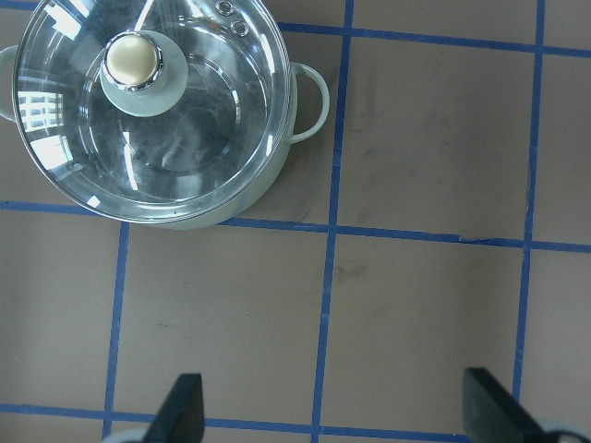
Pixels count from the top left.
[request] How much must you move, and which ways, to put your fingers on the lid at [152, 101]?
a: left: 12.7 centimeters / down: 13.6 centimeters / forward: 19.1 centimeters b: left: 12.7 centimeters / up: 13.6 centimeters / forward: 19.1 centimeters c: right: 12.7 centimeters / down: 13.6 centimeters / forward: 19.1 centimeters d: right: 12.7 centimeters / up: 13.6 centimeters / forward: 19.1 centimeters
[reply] b: left: 12.7 centimeters / up: 13.6 centimeters / forward: 19.1 centimeters
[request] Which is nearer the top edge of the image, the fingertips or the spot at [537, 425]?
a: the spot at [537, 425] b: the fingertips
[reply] b: the fingertips
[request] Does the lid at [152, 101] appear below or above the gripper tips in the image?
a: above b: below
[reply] a: above
